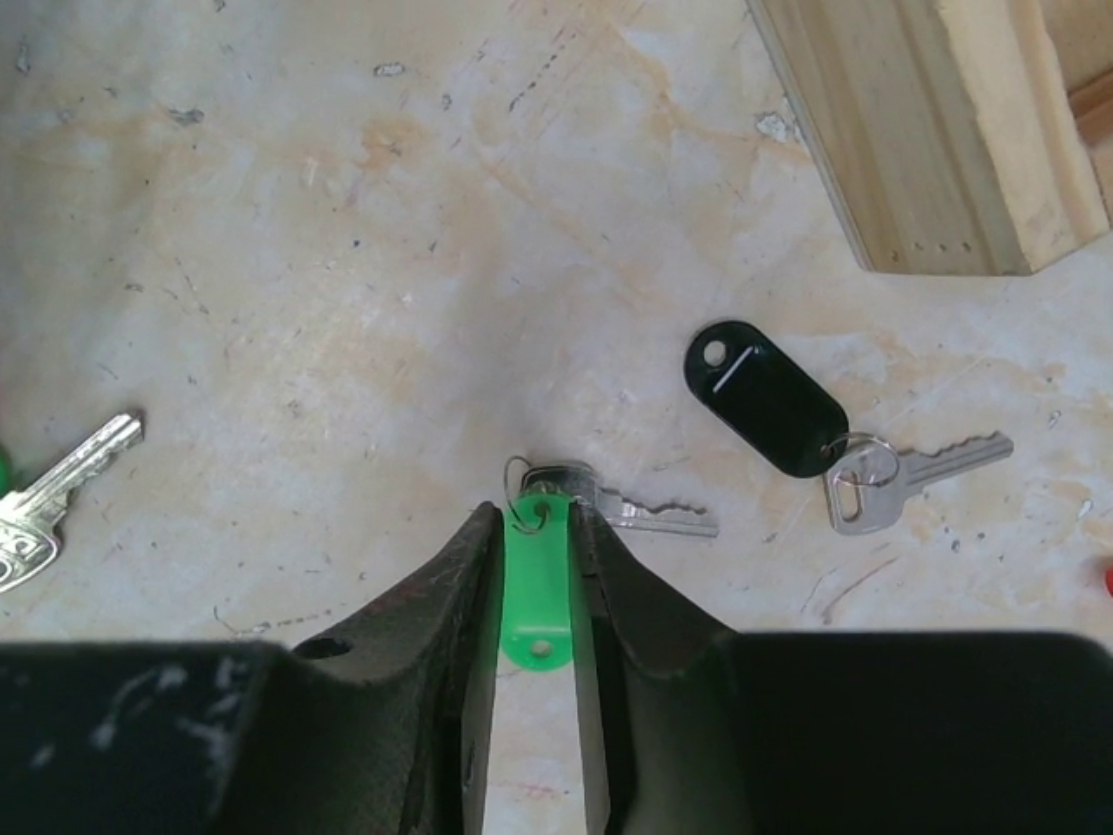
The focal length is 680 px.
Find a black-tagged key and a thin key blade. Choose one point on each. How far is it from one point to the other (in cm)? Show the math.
Black-tagged key: pixel (739, 374), depth ≈ 16.5 cm
Thin key blade: pixel (971, 453), depth ≈ 17.9 cm
Difference in the image plane ≈ 6.9 cm
Depth difference = 17.9 - 16.5 = 1.4 cm
Distance = √(difference in the image plane² + depth difference²) = √(6.9² + 1.4²) = 7.0 cm
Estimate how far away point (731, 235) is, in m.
0.160
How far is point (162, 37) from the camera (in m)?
0.136
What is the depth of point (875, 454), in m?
0.175
